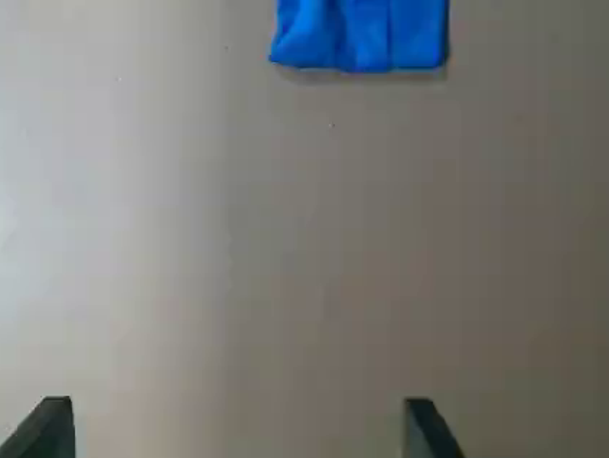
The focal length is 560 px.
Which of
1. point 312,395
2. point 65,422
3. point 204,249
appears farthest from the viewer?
point 312,395

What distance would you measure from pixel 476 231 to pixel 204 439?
0.396m

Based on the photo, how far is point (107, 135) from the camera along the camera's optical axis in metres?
0.564

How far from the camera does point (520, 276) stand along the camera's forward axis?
62.2 centimetres

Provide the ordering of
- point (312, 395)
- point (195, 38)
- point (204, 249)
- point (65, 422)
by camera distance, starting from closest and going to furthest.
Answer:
point (65, 422) → point (195, 38) → point (204, 249) → point (312, 395)

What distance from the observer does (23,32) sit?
1.749ft

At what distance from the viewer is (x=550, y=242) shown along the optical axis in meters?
0.612

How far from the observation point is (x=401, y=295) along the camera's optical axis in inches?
24.56

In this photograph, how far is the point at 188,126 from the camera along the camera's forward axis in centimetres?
56.5

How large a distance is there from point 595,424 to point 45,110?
0.708m

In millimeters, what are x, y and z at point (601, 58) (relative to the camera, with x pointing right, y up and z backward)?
(293, 169, -560)

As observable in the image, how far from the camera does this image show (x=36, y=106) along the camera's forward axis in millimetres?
553

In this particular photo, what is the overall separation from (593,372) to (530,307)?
11.3cm

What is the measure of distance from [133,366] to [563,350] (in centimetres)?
48.8

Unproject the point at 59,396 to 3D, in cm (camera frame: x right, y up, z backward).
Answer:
(-28.7, -19.7, -64.6)

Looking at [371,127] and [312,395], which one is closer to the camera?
[371,127]

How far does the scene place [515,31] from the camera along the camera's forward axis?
0.550 metres

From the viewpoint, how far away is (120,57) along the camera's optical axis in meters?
0.543

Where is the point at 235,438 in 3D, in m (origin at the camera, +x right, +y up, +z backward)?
(-0.082, -0.248, -0.668)

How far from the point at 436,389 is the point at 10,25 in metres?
0.602

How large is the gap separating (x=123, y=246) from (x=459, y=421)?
1.428 ft

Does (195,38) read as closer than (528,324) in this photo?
Yes
